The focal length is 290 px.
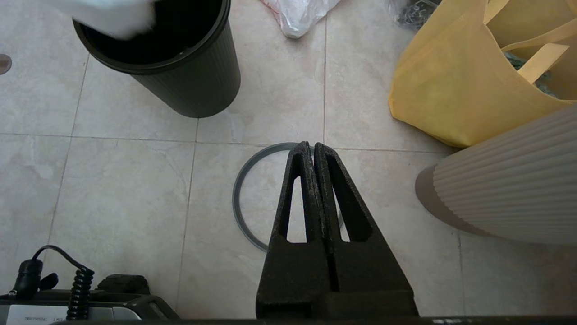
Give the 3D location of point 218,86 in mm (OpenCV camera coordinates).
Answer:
(-142, -154, 594)

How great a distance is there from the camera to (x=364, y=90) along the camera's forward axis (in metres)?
0.712

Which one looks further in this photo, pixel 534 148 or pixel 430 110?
pixel 430 110

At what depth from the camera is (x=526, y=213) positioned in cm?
38.8

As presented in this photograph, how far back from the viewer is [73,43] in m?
0.757

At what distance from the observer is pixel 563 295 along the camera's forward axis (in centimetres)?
61.1

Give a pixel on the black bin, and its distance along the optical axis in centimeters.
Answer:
(180,67), 45.9 centimeters

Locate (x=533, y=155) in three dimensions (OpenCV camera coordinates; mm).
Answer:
(297, -8, 349)

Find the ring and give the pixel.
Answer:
(235, 198)

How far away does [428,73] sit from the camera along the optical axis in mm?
563

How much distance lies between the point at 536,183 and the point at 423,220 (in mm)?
313

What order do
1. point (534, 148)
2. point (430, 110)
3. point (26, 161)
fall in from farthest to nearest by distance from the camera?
1. point (26, 161)
2. point (430, 110)
3. point (534, 148)

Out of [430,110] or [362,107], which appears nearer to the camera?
[430,110]

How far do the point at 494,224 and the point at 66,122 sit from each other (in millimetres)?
934

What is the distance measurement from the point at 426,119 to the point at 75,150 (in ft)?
2.636

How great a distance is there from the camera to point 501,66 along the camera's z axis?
394mm

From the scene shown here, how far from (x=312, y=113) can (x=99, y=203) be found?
537 millimetres

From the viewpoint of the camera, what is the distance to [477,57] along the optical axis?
0.435 metres

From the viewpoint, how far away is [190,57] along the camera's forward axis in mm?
452
